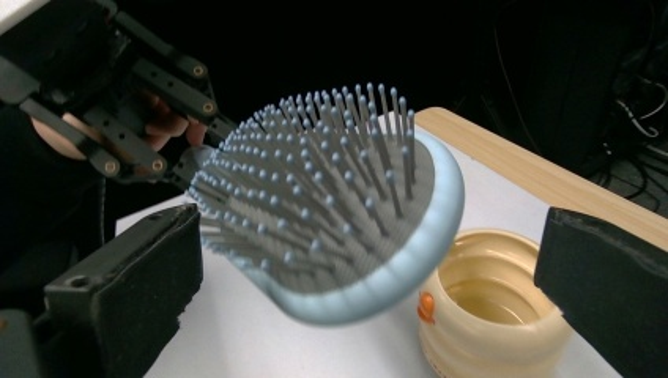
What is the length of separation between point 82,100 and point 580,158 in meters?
1.543

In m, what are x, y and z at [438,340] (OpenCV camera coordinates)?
(0.075, 0.108, 0.242)

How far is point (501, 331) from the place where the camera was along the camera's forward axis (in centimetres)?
20.5

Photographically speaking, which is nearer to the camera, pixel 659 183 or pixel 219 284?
pixel 219 284

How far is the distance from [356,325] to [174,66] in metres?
0.266

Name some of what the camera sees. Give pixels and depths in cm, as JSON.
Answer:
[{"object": "cream jar", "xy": [490, 323], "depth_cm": 20.8}]

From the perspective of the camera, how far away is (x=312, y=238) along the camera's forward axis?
100 mm

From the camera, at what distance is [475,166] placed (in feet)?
1.575

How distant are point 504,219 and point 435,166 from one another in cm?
34.4

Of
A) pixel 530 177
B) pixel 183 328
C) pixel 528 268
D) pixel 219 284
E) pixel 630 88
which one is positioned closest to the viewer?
pixel 528 268

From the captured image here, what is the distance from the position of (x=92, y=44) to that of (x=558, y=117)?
1.477 m

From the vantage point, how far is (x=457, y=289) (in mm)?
290

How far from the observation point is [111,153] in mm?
182

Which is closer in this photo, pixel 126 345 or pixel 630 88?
pixel 126 345

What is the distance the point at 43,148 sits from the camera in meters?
0.226

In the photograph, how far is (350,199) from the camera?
0.332ft

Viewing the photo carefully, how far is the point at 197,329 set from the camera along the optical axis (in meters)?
0.353

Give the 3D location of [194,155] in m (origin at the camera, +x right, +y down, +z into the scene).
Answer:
(-0.077, -0.019, 0.188)
